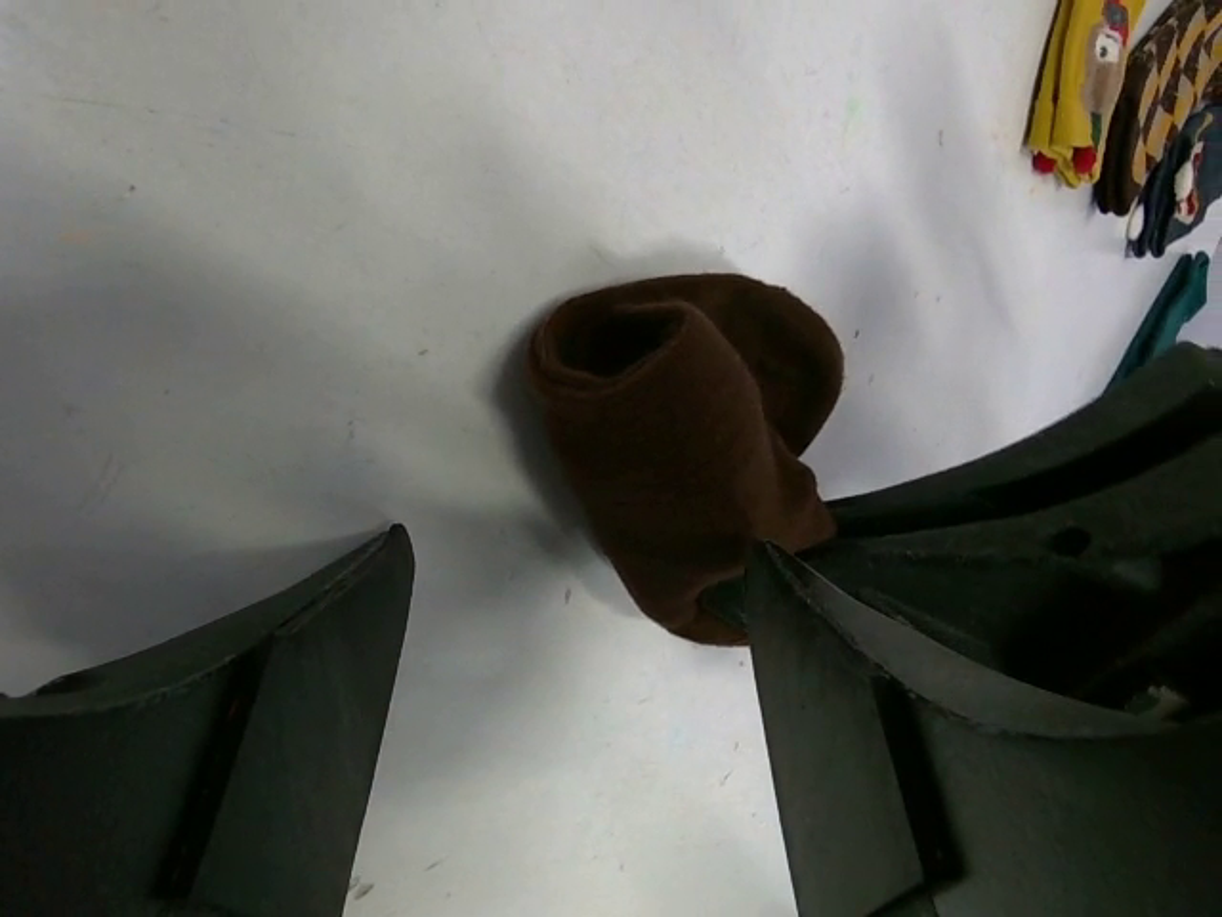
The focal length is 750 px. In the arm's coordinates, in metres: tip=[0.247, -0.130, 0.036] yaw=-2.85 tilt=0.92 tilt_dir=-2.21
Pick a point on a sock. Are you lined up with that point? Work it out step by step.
Sock: pixel (678, 449)
Where the gripper would land if it went straight down: (489, 507)
Offset right in the picture ≈ 0.020 m
Offset up in the picture ≈ 0.019 m
Picture right, in the arm's axes = (cos(yaw), sin(yaw)) = (cos(-2.85), sin(-2.85)) = (-0.958, -0.287)
Picture up, in the arm's axes = (-sin(yaw), cos(yaw)) = (0.287, -0.958)
Move = offset right × picture right + offset up × picture up = 0.020 × (-0.958, -0.287) + 0.019 × (0.287, -0.958) = (-0.014, -0.024) m
Goal = tip + move = (0.247, -0.130) + (-0.014, -0.024) = (0.233, -0.154) m
Distance to move = √((-0.014)² + (-0.024)²) = 0.028 m
Lined up (within 0.02 m)? 0.028 ≥ 0.02, so no
